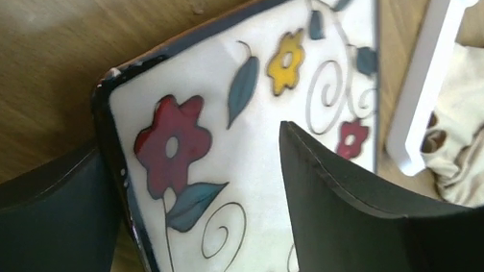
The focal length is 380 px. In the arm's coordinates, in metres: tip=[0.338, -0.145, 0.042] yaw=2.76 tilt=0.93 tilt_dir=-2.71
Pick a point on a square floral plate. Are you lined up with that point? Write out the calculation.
Square floral plate: pixel (190, 115)
Spot straight below the gripper: (196, 128)
Gap right in the image ≈ -0.004 m
Gap up in the image ≈ 0.006 m
Image right, in the arm's axes = (cos(yaw), sin(yaw)) = (cos(2.76), sin(2.76)) = (-0.928, 0.372)
Image up, in the arm's axes = (-sin(yaw), cos(yaw)) = (-0.372, -0.928)
Move = gap right × image right + gap up × image up = -0.004 × (-0.928, 0.372) + 0.006 × (-0.372, -0.928) = (0.001, -0.007) m
Target = tip + move = (0.338, -0.145) + (0.001, -0.007) = (0.339, -0.152) m
Length of the move = √(0.001² + (-0.007)²) = 0.007 m
Lined up (within 0.02 m)? 0.007 < 0.02, so yes
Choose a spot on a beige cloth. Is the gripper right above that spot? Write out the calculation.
Beige cloth: pixel (473, 135)
Spot straight below the gripper: (196, 128)
Gap right in the image ≈ 0.416 m
Gap up in the image ≈ -0.119 m
Image right, in the arm's axes = (cos(yaw), sin(yaw)) = (cos(2.76), sin(2.76)) = (-0.928, 0.372)
Image up, in the arm's axes = (-sin(yaw), cos(yaw)) = (-0.372, -0.928)
Move = gap right × image right + gap up × image up = 0.416 × (-0.928, 0.372) + (-0.119) × (-0.372, -0.928) = (-0.342, 0.265) m
Target = tip + move = (0.338, -0.145) + (-0.342, 0.265) = (-0.004, 0.120) m
Length of the move = √((-0.342)² + 0.265²) = 0.433 m
Lined up (within 0.02 m)? 0.433 ≥ 0.02, so no
